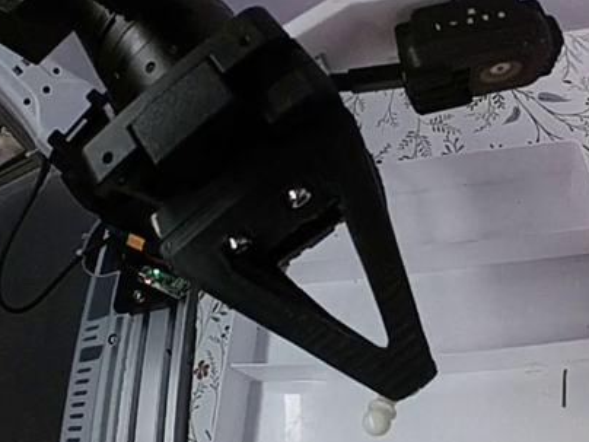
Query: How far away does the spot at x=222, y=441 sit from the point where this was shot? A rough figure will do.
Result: 31 centimetres
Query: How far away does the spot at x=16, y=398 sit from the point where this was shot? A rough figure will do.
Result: 43 centimetres
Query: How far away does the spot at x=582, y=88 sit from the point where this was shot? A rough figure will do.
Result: 41 centimetres
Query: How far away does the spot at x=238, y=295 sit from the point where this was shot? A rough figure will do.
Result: 14 centimetres
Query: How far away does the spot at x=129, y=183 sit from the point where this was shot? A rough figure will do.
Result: 13 centimetres
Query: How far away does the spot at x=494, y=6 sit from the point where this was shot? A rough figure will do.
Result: 14 centimetres
